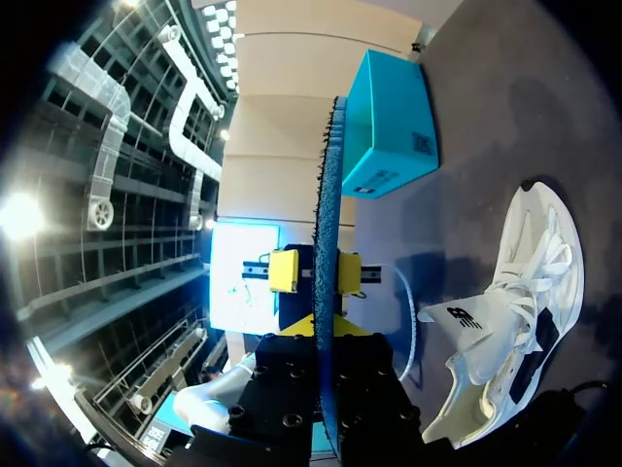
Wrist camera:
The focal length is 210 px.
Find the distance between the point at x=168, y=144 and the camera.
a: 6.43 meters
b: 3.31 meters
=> b
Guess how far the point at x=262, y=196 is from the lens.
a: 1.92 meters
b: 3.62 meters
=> a
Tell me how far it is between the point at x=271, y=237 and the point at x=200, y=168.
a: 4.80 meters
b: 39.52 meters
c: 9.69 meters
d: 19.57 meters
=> a
